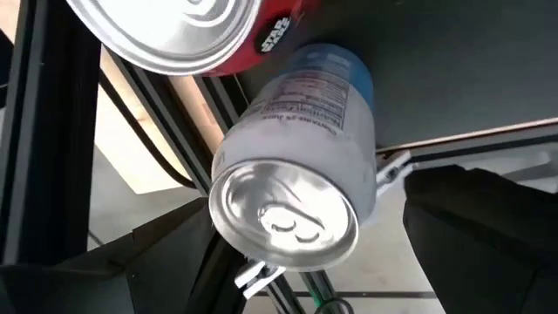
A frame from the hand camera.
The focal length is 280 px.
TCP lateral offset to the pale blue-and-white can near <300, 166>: Left 0.004 m.
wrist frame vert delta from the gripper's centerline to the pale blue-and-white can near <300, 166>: Up 0.022 m.
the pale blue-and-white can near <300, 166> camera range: 0.091 m.
